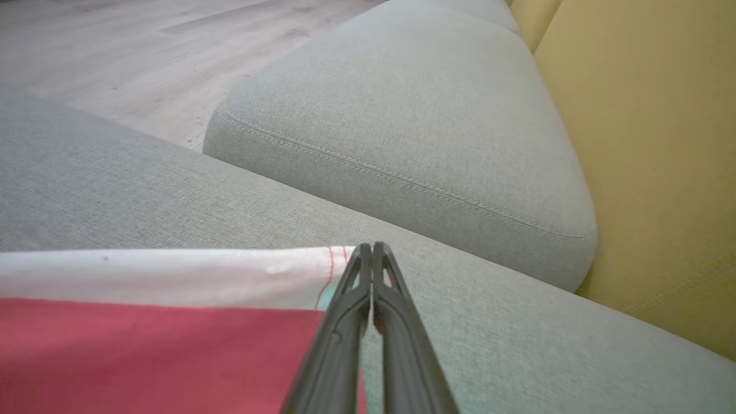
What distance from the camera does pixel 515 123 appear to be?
45.8 cm

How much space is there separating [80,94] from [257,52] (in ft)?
2.58

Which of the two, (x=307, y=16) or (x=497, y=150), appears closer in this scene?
(x=497, y=150)

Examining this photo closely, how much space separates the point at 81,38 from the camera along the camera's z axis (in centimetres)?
123.7

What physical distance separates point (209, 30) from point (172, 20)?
25.5 centimetres

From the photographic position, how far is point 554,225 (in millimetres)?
336

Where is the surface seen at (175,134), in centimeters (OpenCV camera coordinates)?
(-59.3, -29.7, 86.1)

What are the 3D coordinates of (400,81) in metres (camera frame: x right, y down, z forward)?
(0.053, -0.247, 0.469)

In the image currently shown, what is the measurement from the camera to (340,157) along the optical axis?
0.35 meters

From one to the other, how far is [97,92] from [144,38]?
24.40 inches

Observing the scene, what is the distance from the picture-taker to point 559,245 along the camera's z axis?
0.34 m

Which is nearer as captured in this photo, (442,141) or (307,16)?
(442,141)

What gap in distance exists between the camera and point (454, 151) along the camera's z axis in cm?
36.7

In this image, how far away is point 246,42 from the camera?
149.8cm

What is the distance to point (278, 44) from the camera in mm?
1565

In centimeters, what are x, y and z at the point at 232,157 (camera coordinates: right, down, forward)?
(-16.9, -9.1, 35.2)

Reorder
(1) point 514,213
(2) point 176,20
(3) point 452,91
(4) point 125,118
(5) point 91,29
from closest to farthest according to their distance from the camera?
(1) point 514,213 < (3) point 452,91 < (4) point 125,118 < (5) point 91,29 < (2) point 176,20

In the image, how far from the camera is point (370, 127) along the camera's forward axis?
1.206 ft

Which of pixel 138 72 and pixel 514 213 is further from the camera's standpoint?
pixel 138 72

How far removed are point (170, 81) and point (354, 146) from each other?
1149 mm

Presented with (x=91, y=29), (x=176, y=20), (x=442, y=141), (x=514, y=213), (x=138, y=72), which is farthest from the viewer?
(x=176, y=20)

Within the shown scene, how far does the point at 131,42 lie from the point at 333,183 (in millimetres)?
1638

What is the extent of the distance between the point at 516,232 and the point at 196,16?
2205 mm
